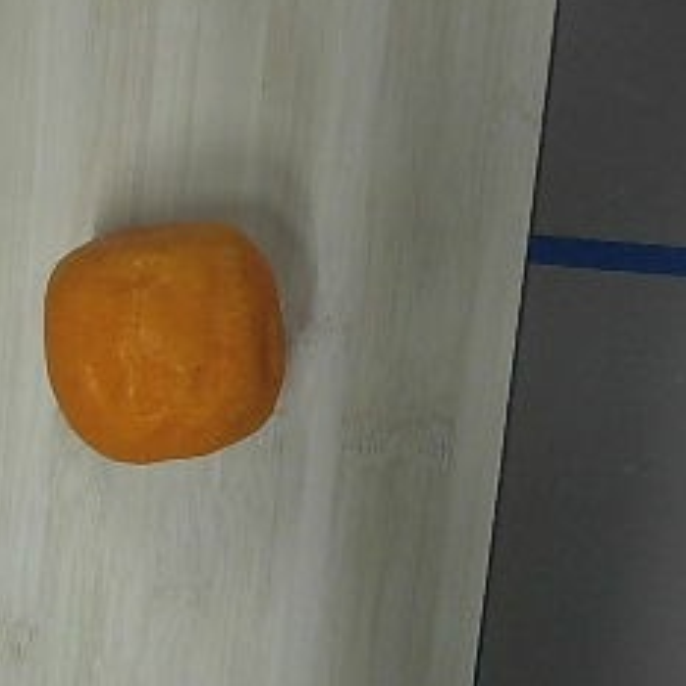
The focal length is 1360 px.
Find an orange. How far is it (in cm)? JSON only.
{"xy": [163, 325], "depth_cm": 38.4}
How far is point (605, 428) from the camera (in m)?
0.470
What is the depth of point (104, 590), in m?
0.467
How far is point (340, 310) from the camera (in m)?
0.455
